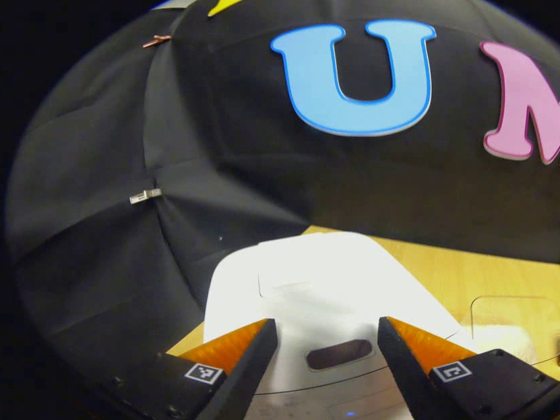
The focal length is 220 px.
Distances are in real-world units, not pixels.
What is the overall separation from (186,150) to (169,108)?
0.601 feet

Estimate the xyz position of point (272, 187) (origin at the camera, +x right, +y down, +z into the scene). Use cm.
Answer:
(-2.3, -7.4, 63.3)

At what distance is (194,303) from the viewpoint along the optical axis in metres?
0.71

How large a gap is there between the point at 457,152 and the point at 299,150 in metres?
0.35

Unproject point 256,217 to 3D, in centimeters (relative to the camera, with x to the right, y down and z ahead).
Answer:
(-8.0, 2.7, 72.6)

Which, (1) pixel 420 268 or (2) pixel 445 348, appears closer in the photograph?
(2) pixel 445 348

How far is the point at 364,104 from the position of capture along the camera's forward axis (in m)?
0.35

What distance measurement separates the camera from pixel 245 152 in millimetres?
586

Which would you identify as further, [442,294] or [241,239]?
[241,239]

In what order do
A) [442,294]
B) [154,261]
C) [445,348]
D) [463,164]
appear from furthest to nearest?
[154,261], [442,294], [463,164], [445,348]

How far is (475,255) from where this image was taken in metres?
0.42

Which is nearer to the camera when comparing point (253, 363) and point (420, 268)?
point (253, 363)

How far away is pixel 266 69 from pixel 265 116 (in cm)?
13.9

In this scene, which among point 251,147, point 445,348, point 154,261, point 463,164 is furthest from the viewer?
point 154,261

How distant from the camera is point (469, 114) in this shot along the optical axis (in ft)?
0.80

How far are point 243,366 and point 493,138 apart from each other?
1.659 feet

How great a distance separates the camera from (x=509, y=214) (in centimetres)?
28.3

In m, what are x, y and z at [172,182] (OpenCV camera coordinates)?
(-0.359, -0.107, 0.647)

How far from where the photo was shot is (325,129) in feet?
1.39

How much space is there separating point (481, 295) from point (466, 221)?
0.21 m

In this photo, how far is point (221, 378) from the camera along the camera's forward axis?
0.06 meters

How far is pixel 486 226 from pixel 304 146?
500 mm

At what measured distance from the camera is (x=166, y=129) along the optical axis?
23.32 inches
